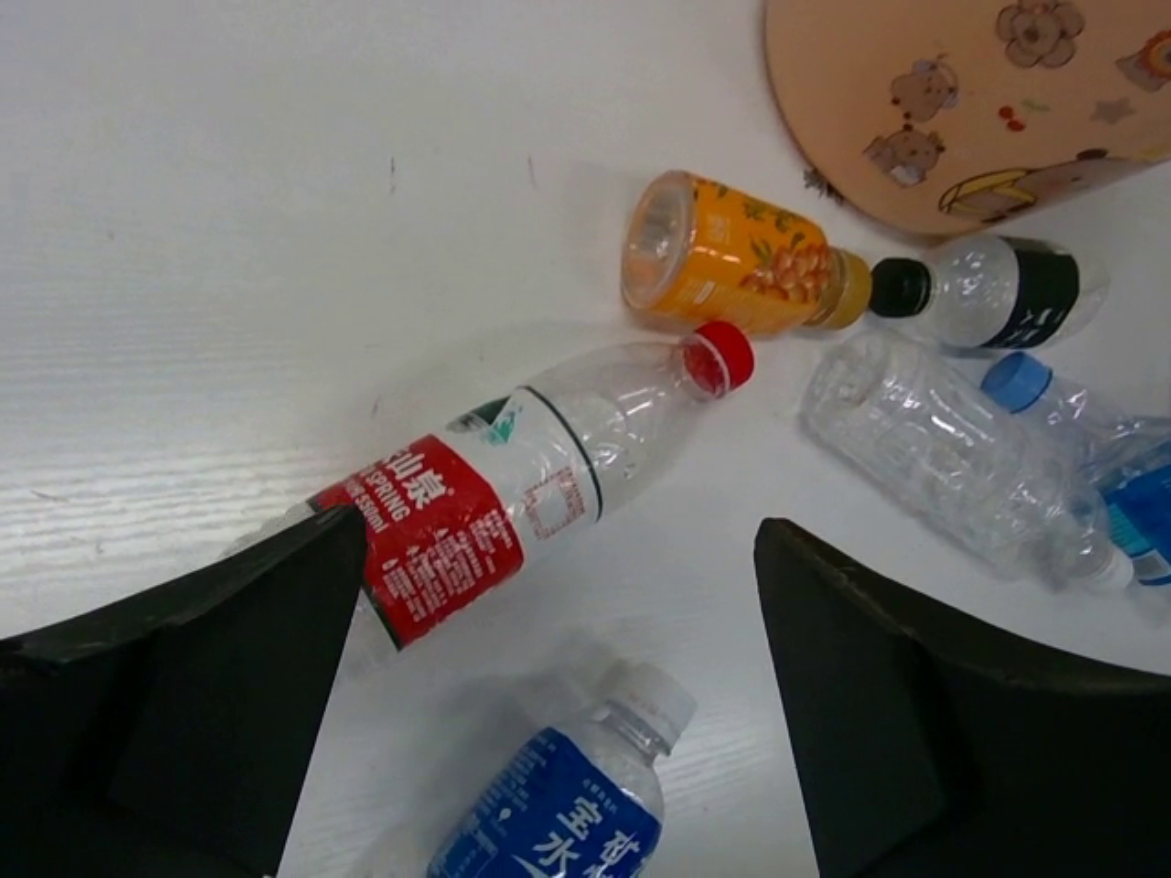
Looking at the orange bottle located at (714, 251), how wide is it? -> 5.3 cm or so.
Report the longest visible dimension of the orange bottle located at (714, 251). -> Best guess, 12.0 cm.
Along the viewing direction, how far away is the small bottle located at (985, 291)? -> The small bottle located at (985, 291) sits about 37.4 cm away.
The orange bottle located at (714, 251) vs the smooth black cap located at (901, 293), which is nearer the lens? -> The nearer one is the orange bottle.
